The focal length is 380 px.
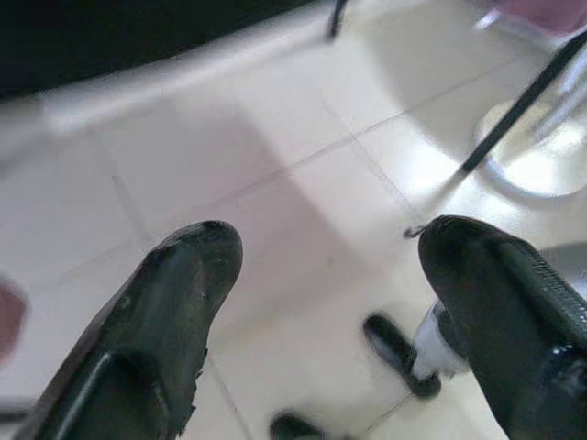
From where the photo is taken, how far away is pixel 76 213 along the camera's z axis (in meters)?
0.82

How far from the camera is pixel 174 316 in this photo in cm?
6.5

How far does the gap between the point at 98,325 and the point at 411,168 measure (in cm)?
88.9

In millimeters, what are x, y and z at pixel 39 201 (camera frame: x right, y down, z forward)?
(-575, -41, 826)

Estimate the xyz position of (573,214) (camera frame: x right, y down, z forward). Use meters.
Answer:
(0.638, -0.011, 0.847)

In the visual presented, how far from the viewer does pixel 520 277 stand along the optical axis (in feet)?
0.22

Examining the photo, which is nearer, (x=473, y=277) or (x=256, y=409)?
(x=473, y=277)

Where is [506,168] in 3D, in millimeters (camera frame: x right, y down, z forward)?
(503, -123, 883)

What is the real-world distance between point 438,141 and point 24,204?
3.207 ft

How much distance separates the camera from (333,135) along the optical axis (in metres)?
0.92

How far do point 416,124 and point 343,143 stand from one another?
20.0cm

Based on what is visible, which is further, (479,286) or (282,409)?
(282,409)

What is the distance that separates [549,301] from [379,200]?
0.81 metres

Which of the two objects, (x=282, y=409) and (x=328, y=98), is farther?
(x=328, y=98)

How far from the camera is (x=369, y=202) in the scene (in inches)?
33.48

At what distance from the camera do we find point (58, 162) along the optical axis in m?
0.86

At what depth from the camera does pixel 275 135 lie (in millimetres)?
910

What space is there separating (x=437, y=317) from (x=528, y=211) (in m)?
0.54

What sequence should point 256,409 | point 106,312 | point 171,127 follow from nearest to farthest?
point 106,312
point 256,409
point 171,127

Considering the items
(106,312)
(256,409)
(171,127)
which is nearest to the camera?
(106,312)

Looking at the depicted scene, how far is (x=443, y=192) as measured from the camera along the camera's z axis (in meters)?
0.86

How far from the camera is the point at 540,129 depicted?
2.946 ft

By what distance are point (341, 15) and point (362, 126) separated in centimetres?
39.2
